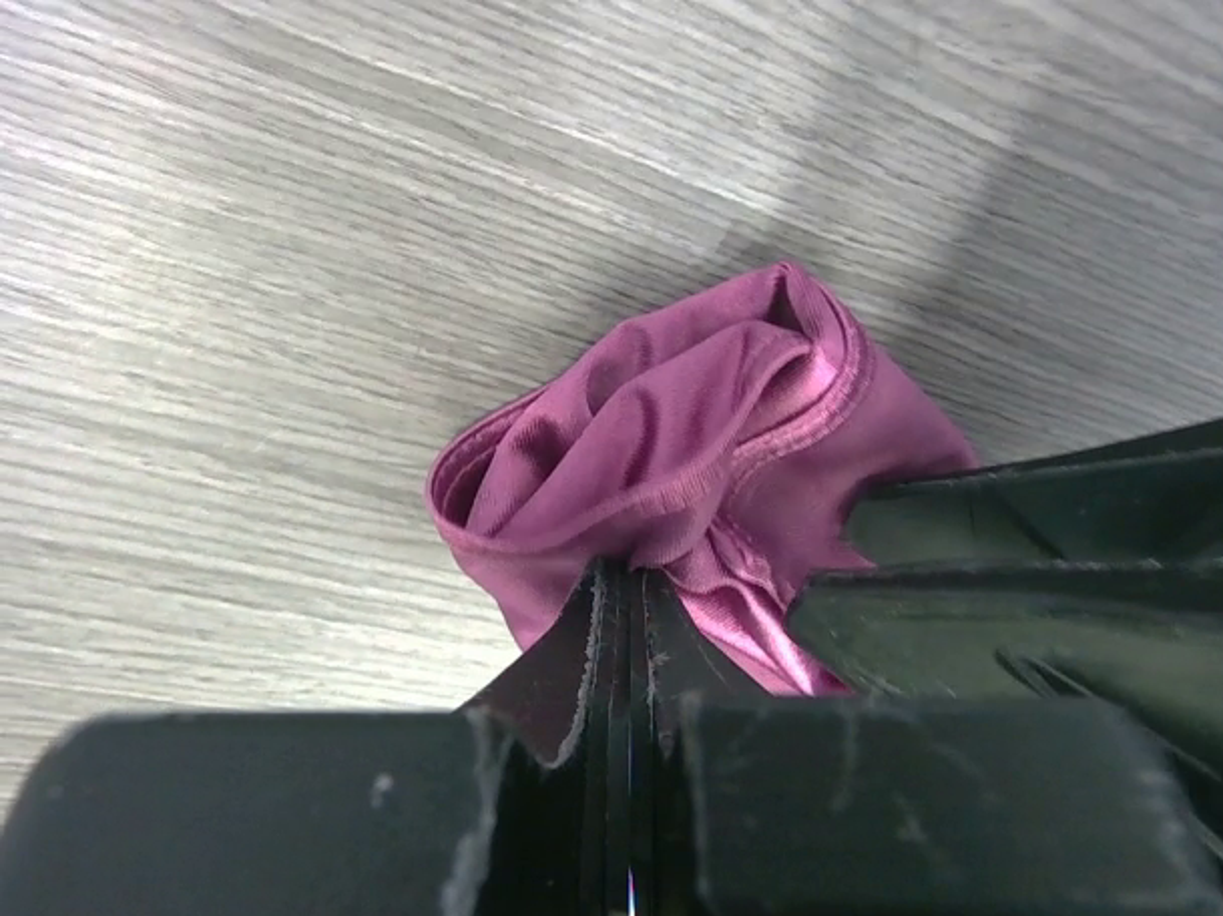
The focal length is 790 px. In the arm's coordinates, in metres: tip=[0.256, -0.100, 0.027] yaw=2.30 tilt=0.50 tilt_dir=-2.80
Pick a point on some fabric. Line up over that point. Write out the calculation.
Fabric: pixel (707, 450)
Spot straight below the gripper: (612, 544)
Gap right in the picture ~ 0.011 m
Gap up in the picture ~ 0.030 m
Picture right, in the arm's axes = (cos(yaw), sin(yaw)) = (cos(2.30), sin(2.30)) = (-0.666, 0.746)
Picture up, in the arm's axes = (-sin(yaw), cos(yaw)) = (-0.746, -0.666)
Move = gap right * picture right + gap up * picture up = 0.011 * (-0.666, 0.746) + 0.030 * (-0.746, -0.666) = (-0.030, -0.012) m
New position = tip + move = (0.256, -0.100) + (-0.030, -0.012) = (0.226, -0.112) m
Length of the move = sqrt((-0.030)**2 + (-0.012)**2) = 0.032 m
Lined up already (within 0.02 m)? 0.032 >= 0.02, so no
